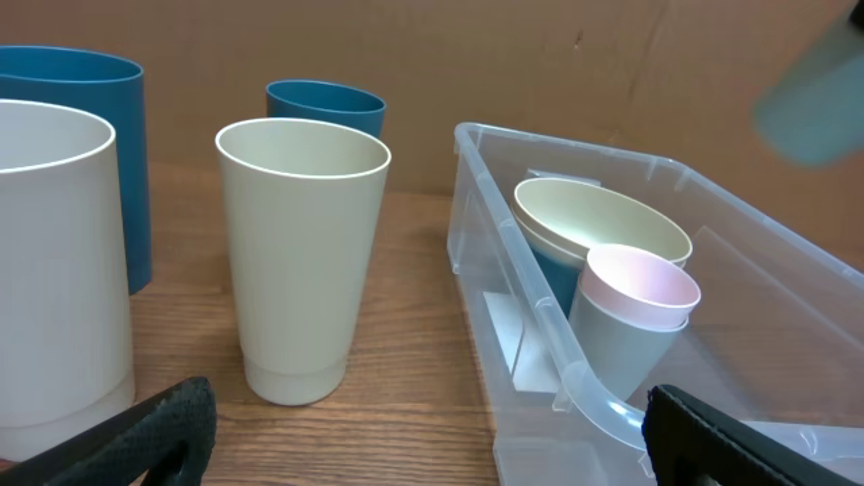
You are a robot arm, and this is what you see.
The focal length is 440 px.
### Turn the picture upside down. Is the cream tumbler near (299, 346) now to the right or left of the blue cup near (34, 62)?
[A] left [B] right
A

### Choose false or true: the cream tumbler is to the left of the blue cup.
[A] false [B] true
A

### With scissors working down from the picture's top, which of the cream tumbler or the blue cup do they reach first?
[A] the blue cup [B] the cream tumbler
A

### Does moving the container near (766, 355) to the image centre require decreasing its x-coordinate?
[A] no [B] yes
B

